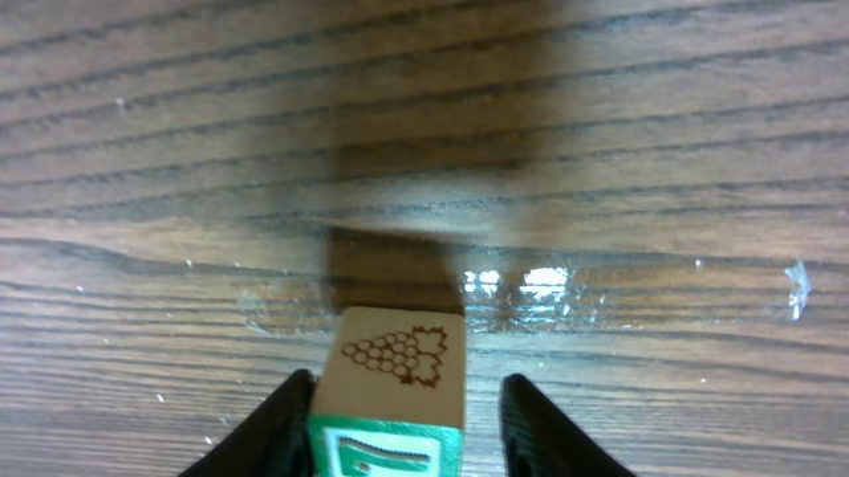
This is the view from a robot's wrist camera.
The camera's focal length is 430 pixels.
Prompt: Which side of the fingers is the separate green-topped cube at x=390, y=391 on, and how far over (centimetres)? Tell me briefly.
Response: About 0.6 cm left, I think.

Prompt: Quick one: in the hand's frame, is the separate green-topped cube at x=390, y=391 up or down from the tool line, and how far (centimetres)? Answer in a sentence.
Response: Shift 0.9 cm up to line up.

